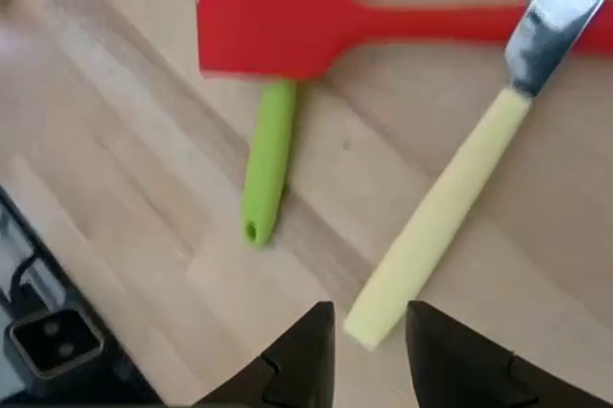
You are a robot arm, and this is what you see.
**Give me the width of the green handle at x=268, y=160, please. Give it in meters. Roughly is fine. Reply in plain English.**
From the image, the width of the green handle at x=268, y=160 is estimated at 0.02 m.

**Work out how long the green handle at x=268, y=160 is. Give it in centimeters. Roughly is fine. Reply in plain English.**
Judging from the image, the green handle at x=268, y=160 is about 8 cm long.

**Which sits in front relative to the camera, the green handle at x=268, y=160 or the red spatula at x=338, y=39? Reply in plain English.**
Between the green handle at x=268, y=160 and the red spatula at x=338, y=39, the lens is nearest to the red spatula.

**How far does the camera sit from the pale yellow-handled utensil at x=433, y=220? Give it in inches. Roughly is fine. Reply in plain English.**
In this image, the depth of the pale yellow-handled utensil at x=433, y=220 is roughly 6 in.

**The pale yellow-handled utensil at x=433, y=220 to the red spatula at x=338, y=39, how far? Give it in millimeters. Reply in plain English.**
A string stretched from the pale yellow-handled utensil at x=433, y=220 to the red spatula at x=338, y=39 would measure 73 mm.

